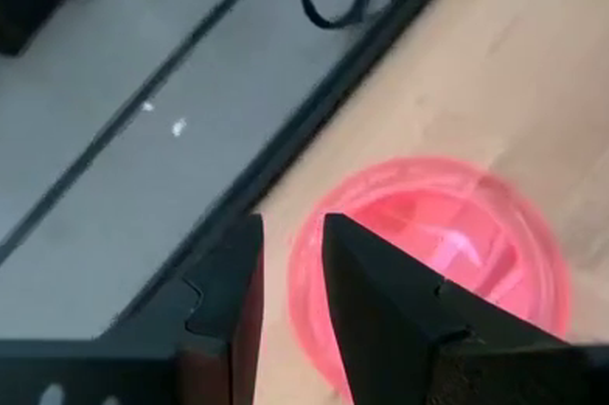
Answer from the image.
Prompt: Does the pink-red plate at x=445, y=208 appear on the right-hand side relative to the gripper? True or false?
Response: True.

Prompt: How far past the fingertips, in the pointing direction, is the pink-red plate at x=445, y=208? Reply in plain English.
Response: The forward offset of the pink-red plate at x=445, y=208 from the gripper's fingertips along the gripper's pointing direction is 7.4 inches.

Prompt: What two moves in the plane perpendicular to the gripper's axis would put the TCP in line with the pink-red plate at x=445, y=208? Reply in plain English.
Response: To center the pink-red plate at x=445, y=208 on the tool axis, the gripper moves 4.5 inches right and 3.3 inches down.

